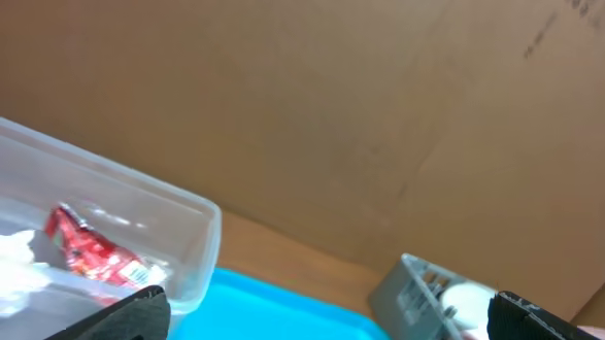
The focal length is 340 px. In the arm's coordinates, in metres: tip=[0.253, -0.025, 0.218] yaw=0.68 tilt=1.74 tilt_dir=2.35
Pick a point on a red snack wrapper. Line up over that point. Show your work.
Red snack wrapper: pixel (104, 262)
Going straight down, the gripper lands: below the image
Gap right in the image ≈ -0.142 m
Gap up in the image ≈ 0.213 m
Image right, in the arm's axes = (cos(yaw), sin(yaw)) = (cos(0.68), sin(0.68)) = (0.778, 0.629)
Image up, in the arm's axes = (-sin(yaw), cos(yaw)) = (-0.629, 0.778)
Move = gap right · image right + gap up · image up = -0.142 · (0.778, 0.629) + 0.213 · (-0.629, 0.778) = (-0.244, 0.076) m
Goal = tip + move = (0.253, -0.025) + (-0.244, 0.076) = (0.009, 0.051) m
Distance to move = √((-0.244)² + 0.076²) = 0.256 m
Lined up to begin with (within 0.02 m)? 0.256 ≥ 0.02, so no
